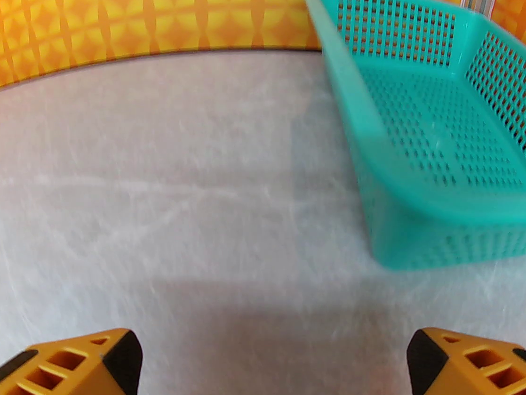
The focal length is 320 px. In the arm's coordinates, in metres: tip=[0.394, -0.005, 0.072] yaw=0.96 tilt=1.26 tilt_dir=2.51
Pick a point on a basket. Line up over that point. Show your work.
Basket: at (453, 113)
Spot straight below the gripper: (266, 375)
Offset right in the image ≈ 0.215 m
Offset up in the image ≈ 0.244 m
Image right, in the arm's axes = (cos(yaw), sin(yaw)) = (cos(0.96), sin(0.96)) = (0.574, 0.819)
Image up, in the arm's axes = (-sin(yaw), cos(yaw)) = (-0.819, 0.574)
Move = offset right × image right + offset up × image up = 0.215 × (0.574, 0.819) + 0.244 × (-0.819, 0.574) = (-0.076, 0.316) m
Target = tip + move = (0.394, -0.005) + (-0.076, 0.316) = (0.318, 0.311) m
Distance to move = √((-0.076)² + 0.316²) = 0.325 m
Lined up already (within 0.02 m)? 0.325 ≥ 0.02, so no
